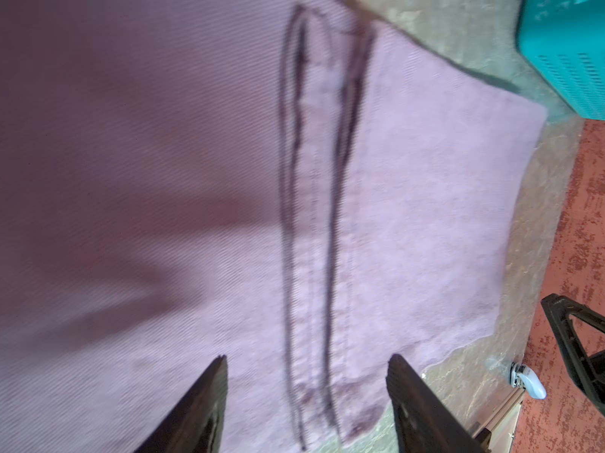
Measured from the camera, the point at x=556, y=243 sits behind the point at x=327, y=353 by 359 millimeters.
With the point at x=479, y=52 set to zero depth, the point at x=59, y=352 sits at -106 millimeters.
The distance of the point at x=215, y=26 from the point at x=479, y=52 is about 214 millimeters.
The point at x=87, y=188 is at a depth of 91 millimeters.
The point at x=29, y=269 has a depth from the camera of 88 millimeters.
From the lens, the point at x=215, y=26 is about 100 millimeters away.
